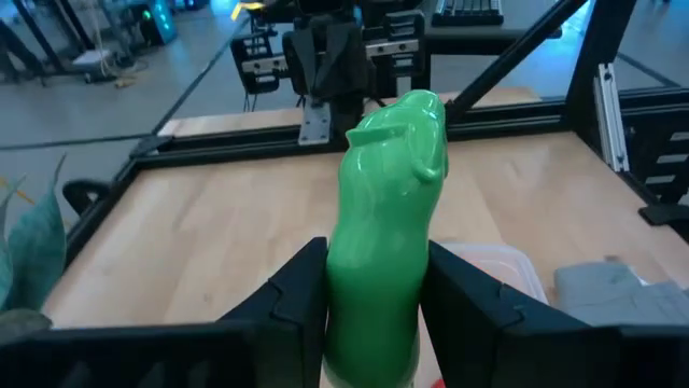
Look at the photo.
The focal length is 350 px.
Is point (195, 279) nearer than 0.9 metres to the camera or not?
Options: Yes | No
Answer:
Yes
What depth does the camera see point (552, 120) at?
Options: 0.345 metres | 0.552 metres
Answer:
0.552 metres
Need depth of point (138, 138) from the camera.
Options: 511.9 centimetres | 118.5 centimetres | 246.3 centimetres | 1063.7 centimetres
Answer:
246.3 centimetres
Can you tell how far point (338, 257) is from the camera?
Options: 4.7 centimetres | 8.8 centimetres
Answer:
8.8 centimetres
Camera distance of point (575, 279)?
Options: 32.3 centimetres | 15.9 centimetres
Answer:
32.3 centimetres
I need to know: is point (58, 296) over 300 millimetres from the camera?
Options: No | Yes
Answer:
Yes
